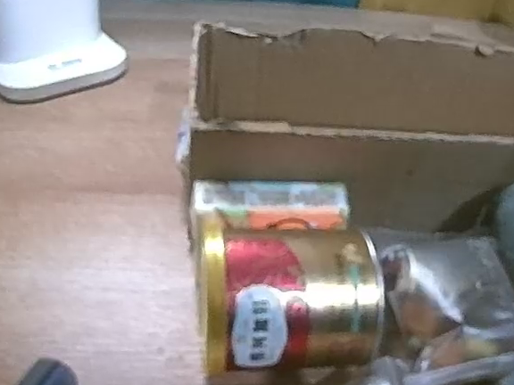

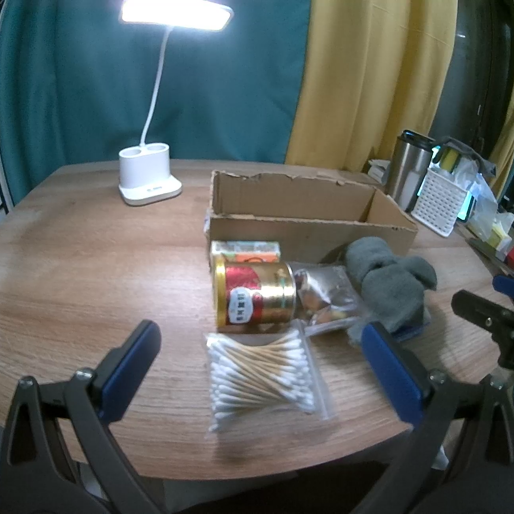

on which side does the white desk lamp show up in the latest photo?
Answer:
left
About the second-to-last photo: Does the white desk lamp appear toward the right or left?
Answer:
left
